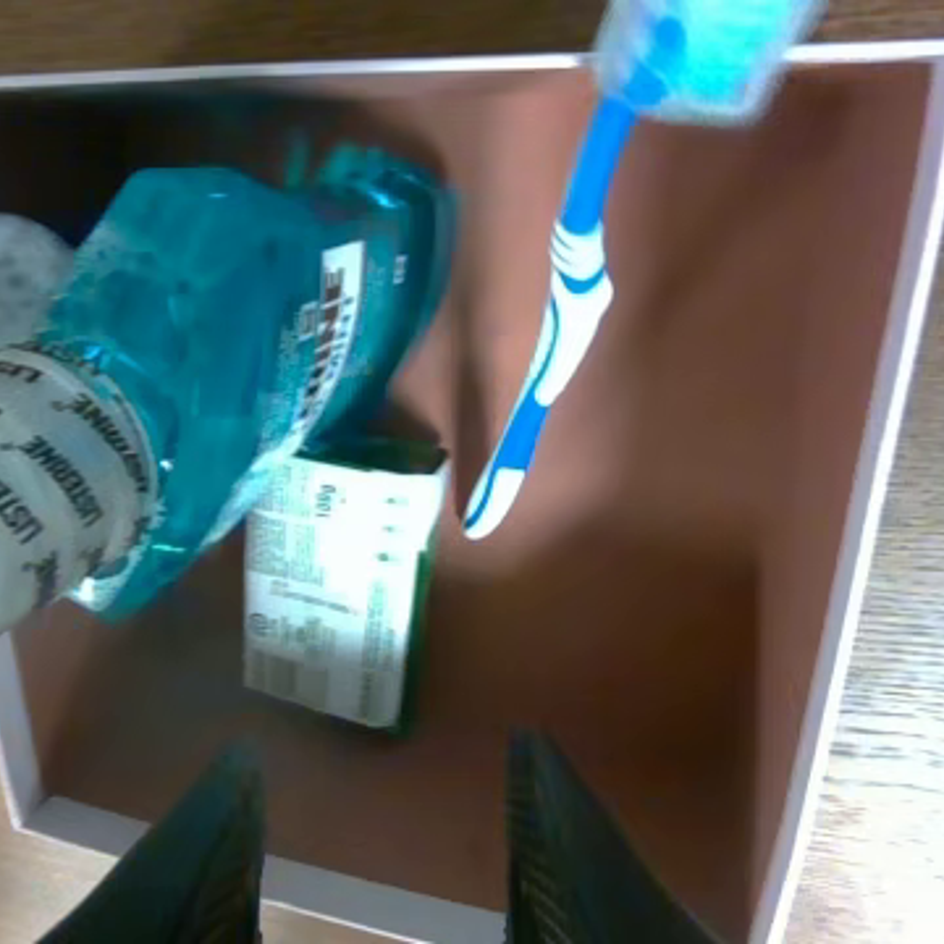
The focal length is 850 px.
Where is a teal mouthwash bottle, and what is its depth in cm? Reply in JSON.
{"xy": [38, 473], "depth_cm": 9.5}
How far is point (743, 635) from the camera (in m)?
0.240
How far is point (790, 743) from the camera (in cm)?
16.9
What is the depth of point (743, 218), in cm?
20.7
